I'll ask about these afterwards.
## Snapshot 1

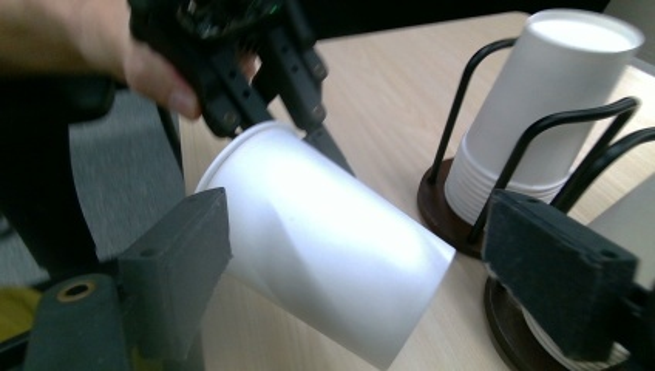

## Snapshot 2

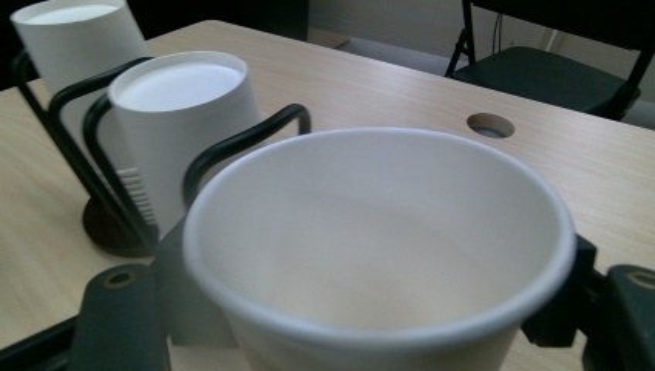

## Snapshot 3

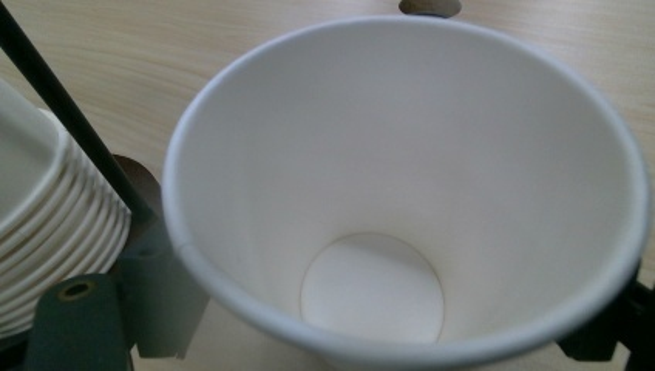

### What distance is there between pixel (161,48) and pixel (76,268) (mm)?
206 millimetres

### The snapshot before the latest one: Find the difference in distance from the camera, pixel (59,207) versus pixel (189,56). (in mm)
128 millimetres

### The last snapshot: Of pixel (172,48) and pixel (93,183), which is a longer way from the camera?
Pixel (172,48)

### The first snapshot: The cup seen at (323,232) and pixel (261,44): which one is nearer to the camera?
The cup seen at (323,232)

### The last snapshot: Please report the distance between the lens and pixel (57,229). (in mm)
110 millimetres

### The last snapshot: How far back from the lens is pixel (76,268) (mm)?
111 millimetres

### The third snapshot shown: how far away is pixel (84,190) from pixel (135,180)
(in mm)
43 millimetres

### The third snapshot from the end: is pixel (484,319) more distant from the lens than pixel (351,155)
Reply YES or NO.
NO

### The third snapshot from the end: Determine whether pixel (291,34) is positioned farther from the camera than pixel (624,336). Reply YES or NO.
YES

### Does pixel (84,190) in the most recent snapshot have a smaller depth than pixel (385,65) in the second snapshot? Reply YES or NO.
YES

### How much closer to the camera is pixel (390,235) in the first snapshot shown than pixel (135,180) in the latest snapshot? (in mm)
41 millimetres

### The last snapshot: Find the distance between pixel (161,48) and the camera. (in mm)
260 millimetres

